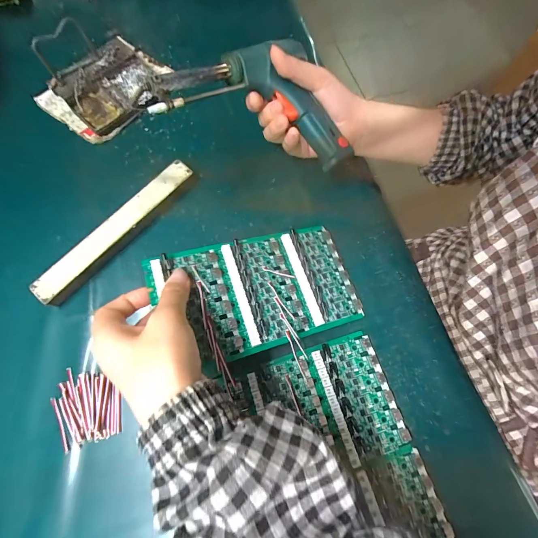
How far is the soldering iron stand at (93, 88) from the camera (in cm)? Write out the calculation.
Edge pixels: (32, 40), (142, 113)
Real size ≈ 16.6 cm
Size in pixels = √((142 − 32)² + (113 − 40)²) = 132 px
Focal length ≈ 290 px
Distance = focal length × real size / size in pixels = 290 × 16.6 / 132 = 36.5 cm
